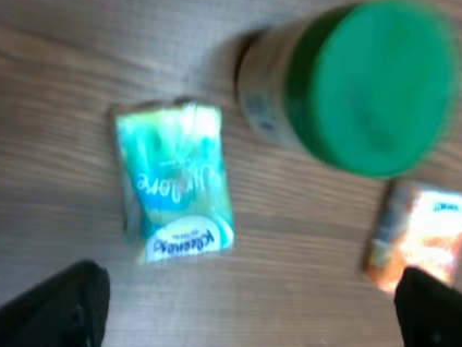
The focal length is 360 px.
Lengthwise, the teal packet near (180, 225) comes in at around 73 mm.
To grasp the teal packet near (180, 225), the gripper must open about 47 mm.
